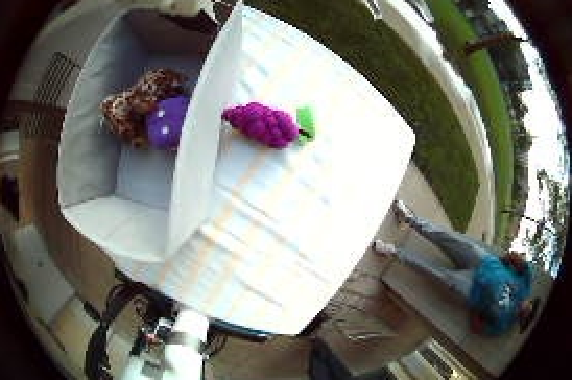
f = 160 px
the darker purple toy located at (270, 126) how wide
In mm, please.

I'd put it at 57 mm.

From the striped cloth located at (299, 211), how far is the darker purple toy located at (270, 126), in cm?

Close to 17.9 cm.

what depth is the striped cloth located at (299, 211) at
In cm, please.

Its depth is about 31.9 cm.

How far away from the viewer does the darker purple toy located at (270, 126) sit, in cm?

It's roughly 23.5 cm from the lens.

